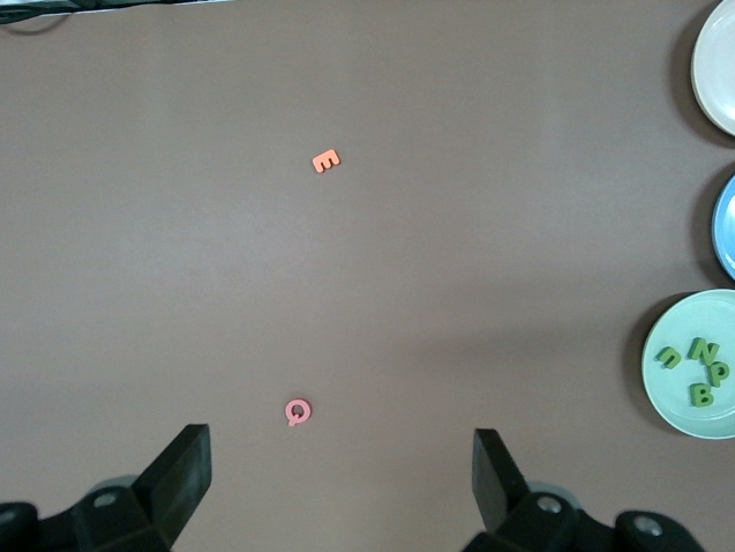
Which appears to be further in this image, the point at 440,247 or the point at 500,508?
the point at 440,247

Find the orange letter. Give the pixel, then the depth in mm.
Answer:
(327, 161), 585 mm

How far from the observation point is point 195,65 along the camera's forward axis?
1.923 feet

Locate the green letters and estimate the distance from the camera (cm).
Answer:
(695, 349), 58.5 cm

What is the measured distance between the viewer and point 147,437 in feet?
1.99

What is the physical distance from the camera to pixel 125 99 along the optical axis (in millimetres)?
588

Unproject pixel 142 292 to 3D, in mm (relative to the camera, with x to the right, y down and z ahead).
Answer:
(-302, 23, 598)

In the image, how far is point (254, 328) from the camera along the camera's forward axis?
600 millimetres

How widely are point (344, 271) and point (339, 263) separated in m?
0.01

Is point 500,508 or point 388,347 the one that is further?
point 388,347

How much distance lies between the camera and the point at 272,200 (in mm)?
593

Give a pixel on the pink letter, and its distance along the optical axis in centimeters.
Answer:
(299, 410), 60.0 centimeters

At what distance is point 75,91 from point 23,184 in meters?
0.14

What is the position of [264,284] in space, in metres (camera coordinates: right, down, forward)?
(-0.137, 0.012, 0.597)

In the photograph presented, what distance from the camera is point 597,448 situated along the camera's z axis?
0.60 meters

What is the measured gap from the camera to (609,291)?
59.6 centimetres

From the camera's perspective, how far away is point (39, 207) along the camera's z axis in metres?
0.59

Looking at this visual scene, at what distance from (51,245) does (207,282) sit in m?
0.21

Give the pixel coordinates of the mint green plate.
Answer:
(673, 397)

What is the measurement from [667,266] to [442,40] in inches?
16.71
